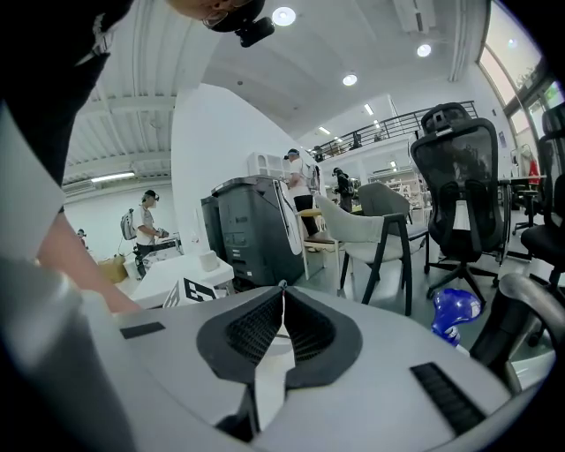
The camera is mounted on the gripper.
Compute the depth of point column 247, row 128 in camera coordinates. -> Depth: 2.480 m.
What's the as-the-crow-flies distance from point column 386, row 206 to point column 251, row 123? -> Best guess: 3.140 m.
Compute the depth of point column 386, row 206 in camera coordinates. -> Roughly 0.727 m.
